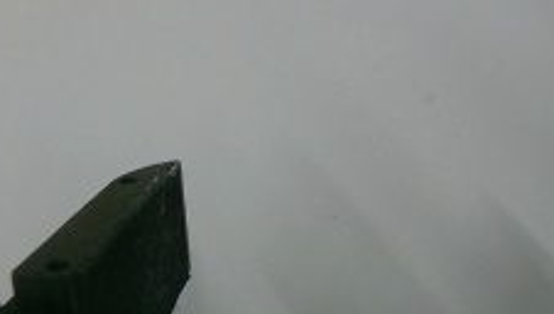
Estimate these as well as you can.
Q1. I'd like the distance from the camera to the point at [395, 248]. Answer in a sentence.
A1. The distance between the lens and the point at [395, 248] is 12.6 cm.

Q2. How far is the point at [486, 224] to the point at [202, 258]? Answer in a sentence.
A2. The 3D distance between the point at [486, 224] and the point at [202, 258] comes to 6.9 cm.

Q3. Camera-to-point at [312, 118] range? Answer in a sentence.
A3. The range from the camera to the point at [312, 118] is 14.2 cm.

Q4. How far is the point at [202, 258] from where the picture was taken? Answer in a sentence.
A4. In camera coordinates, the point at [202, 258] has a depth of 13.2 cm.

